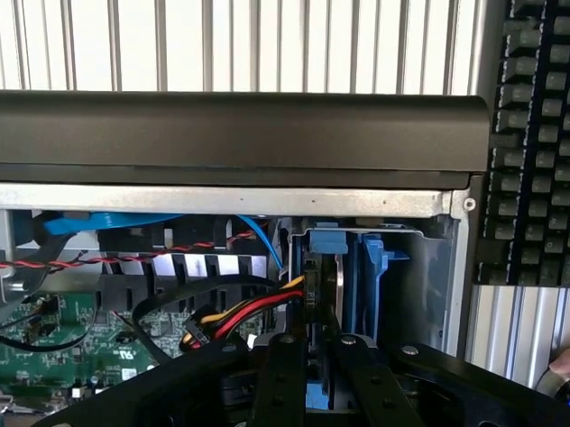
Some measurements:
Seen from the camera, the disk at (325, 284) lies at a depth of 16.6 cm.
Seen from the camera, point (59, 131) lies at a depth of 13.8 cm.
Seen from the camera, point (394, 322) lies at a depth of 21.5 cm.
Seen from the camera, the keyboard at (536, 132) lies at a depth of 27.3 cm.
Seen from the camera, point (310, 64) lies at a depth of 30.5 cm.
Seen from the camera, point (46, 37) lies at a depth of 30.3 cm.
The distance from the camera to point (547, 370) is 33.9 cm.
